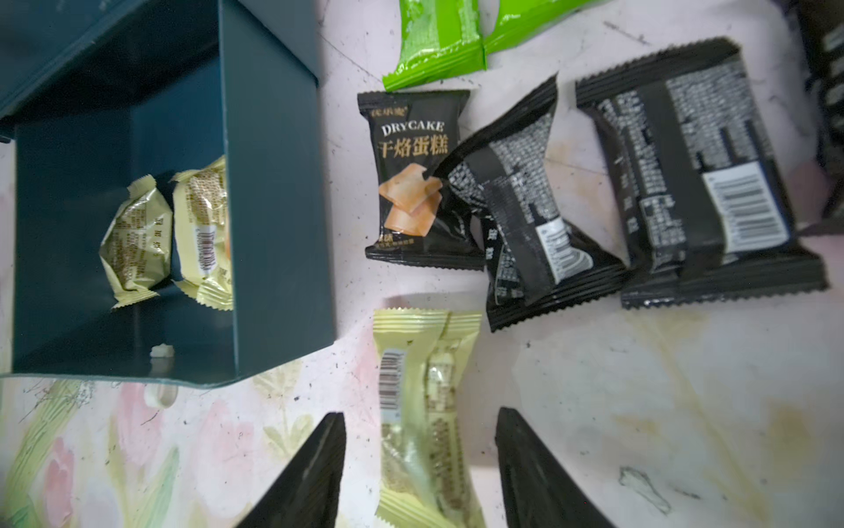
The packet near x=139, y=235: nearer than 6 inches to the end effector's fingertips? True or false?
False.

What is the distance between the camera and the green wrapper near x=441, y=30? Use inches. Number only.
5.2

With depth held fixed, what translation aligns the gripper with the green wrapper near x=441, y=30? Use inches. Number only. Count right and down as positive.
(0.4, -4.5)

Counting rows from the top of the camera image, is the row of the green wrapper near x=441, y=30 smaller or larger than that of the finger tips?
Smaller.

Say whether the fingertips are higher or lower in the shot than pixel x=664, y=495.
Higher.

